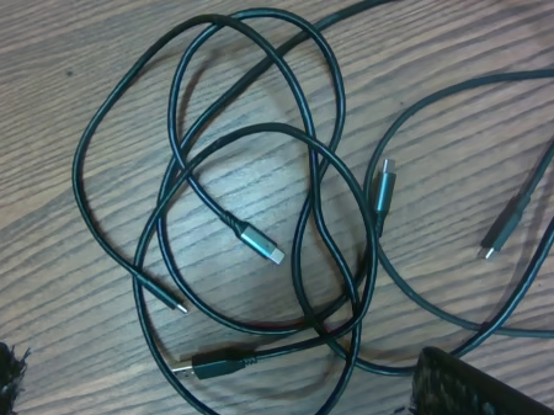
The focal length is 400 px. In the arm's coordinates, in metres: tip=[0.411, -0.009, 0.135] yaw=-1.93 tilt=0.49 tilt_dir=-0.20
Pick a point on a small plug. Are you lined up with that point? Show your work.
Small plug: pixel (509, 219)
Where the gripper would land: (243, 291)
Gap right in the picture ~ 0.146 m
Gap up in the picture ~ 0.042 m
Picture right, in the arm's axes = (cos(yaw), sin(yaw)) = (cos(-1.93), sin(-1.93)) = (-0.352, -0.936)
Picture up, in the arm's axes = (-sin(yaw), cos(yaw)) = (0.936, -0.352)
Move = gap right * picture right + gap up * picture up = 0.146 * (-0.352, -0.936) + 0.042 * (0.936, -0.352) = (-0.012, -0.151) m
Goal = tip + move = (0.411, -0.009) + (-0.012, -0.151) = (0.399, -0.160) m
Length of the move = sqrt((-0.012)**2 + (-0.151)**2) = 0.151 m
Lined up (within 0.02 m)? 0.151 >= 0.02, so no
